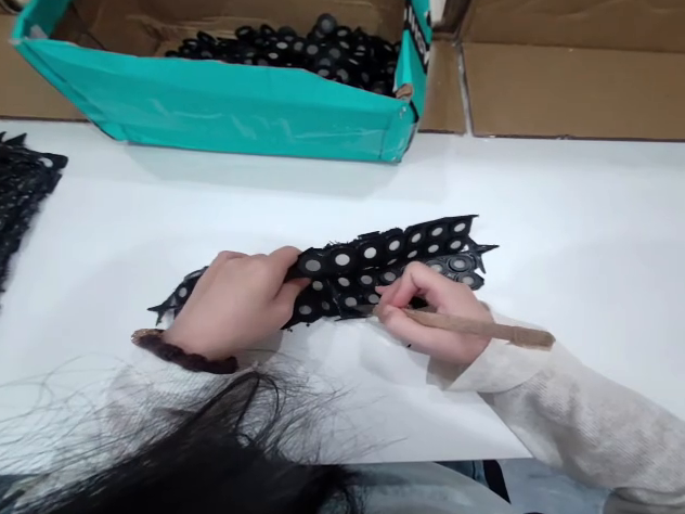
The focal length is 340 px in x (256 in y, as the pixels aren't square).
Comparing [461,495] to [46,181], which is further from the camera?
[46,181]

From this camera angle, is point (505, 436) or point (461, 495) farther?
point (461, 495)

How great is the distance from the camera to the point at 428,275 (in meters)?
0.22

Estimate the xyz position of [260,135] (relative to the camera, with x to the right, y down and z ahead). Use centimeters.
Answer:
(-7.1, -14.0, 35.2)

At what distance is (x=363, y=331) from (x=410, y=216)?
6.13 inches

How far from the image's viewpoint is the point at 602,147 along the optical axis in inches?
15.19

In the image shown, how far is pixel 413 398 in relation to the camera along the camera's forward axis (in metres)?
0.24

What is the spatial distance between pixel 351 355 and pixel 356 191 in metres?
0.21

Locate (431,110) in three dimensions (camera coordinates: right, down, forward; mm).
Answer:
(99, -206, 414)

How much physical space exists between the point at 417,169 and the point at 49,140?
36.7 cm

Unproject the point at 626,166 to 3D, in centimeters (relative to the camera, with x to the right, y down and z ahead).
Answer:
(30.6, -12.8, 37.2)

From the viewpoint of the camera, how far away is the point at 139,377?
0.646 ft

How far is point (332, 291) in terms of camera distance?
10.91 inches

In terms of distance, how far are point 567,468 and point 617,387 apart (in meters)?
0.09

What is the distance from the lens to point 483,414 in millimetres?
233

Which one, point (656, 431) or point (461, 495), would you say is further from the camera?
point (461, 495)

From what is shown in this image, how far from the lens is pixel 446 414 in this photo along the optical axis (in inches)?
9.25

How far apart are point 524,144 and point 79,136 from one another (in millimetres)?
458

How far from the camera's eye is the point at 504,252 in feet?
1.04

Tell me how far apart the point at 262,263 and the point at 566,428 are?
0.26 meters

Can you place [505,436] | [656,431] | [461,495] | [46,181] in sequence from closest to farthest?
[656,431] < [505,436] < [461,495] < [46,181]

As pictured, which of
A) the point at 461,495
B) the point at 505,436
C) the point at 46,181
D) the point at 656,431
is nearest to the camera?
the point at 656,431

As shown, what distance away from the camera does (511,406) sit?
0.22 meters
